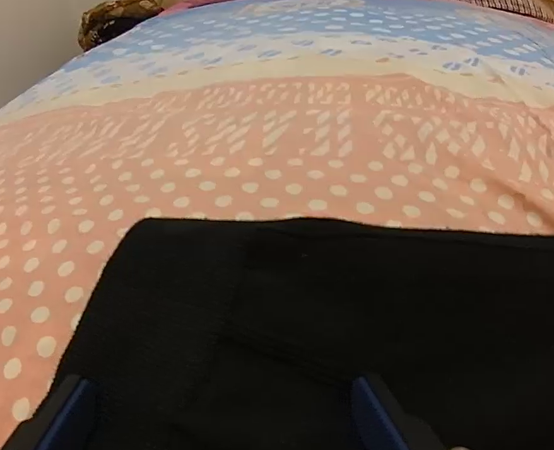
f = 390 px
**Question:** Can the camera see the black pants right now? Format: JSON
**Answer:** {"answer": true}

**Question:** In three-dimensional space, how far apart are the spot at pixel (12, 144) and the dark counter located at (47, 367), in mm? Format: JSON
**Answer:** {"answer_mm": null}

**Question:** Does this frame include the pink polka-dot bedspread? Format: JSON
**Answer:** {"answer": true}

